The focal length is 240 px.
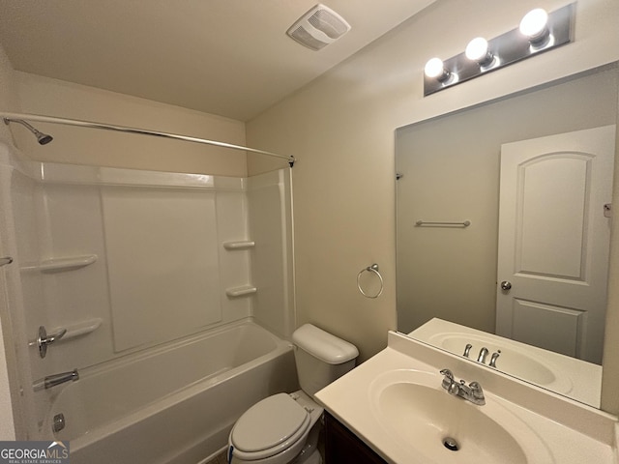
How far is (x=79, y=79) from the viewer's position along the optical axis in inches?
58.4

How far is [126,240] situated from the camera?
5.63ft

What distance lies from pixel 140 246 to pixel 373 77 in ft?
6.28

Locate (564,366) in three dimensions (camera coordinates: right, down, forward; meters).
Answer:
(0.85, 0.45, 0.79)

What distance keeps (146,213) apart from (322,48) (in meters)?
1.63

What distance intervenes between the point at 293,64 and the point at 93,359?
2.31 meters

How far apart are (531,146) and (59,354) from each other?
2.64m

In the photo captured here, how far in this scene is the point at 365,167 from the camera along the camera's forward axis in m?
1.29

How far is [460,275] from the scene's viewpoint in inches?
40.3

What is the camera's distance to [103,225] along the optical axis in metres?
1.62

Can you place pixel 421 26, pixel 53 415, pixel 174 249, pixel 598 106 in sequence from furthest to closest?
pixel 174 249
pixel 53 415
pixel 421 26
pixel 598 106

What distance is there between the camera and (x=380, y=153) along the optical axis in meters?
1.21

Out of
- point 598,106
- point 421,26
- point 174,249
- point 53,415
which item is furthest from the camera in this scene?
point 174,249

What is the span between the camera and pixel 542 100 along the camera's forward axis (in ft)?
2.57

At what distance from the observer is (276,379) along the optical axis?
170cm

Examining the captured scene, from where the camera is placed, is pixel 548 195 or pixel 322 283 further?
pixel 322 283

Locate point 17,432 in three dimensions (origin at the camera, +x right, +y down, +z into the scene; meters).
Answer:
(-1.03, 0.71, 0.84)

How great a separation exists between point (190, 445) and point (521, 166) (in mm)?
2106

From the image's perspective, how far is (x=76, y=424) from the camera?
1416 millimetres

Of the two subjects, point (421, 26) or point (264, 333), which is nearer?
point (421, 26)

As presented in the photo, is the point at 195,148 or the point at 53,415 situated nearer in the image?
the point at 53,415

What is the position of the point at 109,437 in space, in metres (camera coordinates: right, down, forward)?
(-0.92, 0.95, 1.09)

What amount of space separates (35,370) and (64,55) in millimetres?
1623
